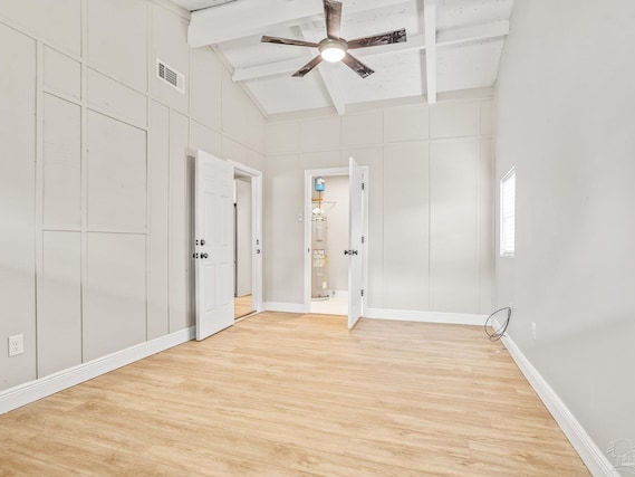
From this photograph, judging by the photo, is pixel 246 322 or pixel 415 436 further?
pixel 246 322

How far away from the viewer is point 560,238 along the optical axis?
2.31 metres

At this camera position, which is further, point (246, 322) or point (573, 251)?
point (246, 322)

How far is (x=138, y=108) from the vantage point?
133 inches

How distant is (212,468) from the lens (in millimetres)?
1777

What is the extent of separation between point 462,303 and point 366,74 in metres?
3.19

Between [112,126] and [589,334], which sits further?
[112,126]

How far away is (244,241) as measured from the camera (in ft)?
23.5

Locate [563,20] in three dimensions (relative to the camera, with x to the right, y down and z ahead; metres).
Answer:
(1.56, -1.39, 2.32)

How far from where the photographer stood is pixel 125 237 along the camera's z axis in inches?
128

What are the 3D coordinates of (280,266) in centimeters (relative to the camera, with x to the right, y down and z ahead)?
(-59, 44, 571)

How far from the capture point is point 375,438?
81.2 inches

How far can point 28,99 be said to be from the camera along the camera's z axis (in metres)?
2.46

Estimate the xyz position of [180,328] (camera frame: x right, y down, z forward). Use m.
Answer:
(-1.50, 0.99, 3.91)

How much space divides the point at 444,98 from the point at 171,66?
11.4 ft

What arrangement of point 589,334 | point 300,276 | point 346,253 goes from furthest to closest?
1. point 300,276
2. point 346,253
3. point 589,334

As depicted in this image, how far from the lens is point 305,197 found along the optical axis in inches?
220

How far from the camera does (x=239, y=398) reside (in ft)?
8.40

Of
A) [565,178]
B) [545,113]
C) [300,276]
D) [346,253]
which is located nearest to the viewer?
[565,178]

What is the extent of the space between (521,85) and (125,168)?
3.68 metres

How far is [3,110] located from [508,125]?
4406 millimetres

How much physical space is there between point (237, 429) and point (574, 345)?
6.56ft

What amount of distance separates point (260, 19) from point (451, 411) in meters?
3.95
